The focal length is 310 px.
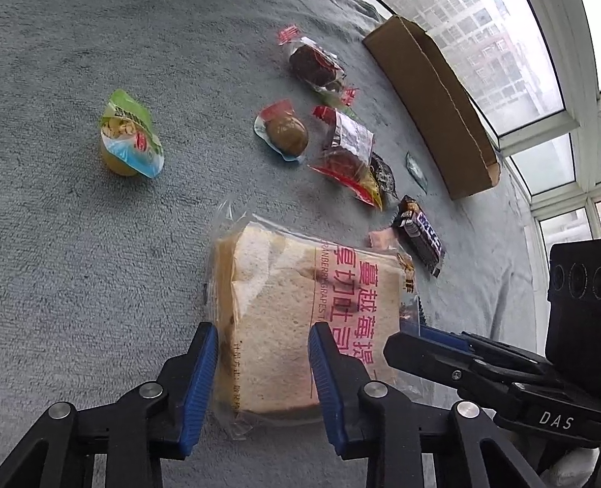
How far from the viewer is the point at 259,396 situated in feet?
0.36

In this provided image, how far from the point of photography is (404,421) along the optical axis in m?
0.06

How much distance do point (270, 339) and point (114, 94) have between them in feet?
0.41

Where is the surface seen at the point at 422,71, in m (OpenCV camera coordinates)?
(0.154, -0.208, 0.319)

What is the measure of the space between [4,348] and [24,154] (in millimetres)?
84

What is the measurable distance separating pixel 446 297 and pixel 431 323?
51mm

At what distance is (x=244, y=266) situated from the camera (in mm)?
121

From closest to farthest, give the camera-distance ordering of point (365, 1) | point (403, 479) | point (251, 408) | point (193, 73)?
point (403, 479) → point (251, 408) → point (193, 73) → point (365, 1)

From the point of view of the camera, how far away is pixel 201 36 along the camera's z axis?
0.573 ft

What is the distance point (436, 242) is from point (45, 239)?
28.4 centimetres

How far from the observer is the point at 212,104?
0.547 ft

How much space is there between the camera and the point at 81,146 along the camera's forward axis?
11.2cm

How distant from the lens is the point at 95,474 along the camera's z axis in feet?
0.27

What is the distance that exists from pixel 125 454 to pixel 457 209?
16.94 inches

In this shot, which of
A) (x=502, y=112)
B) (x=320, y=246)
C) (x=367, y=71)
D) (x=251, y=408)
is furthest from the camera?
(x=502, y=112)

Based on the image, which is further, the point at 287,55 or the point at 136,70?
the point at 287,55

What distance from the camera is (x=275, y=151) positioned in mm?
189

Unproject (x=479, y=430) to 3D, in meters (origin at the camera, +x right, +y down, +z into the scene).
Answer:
(0.045, 0.044, 0.057)

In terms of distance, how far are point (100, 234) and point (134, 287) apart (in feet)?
0.09

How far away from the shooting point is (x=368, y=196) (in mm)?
210

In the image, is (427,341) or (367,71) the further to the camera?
(367,71)

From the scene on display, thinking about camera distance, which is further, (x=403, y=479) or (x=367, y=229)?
(x=367, y=229)

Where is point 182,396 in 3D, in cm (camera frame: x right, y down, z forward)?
(-3.0, 4.0, 7.0)
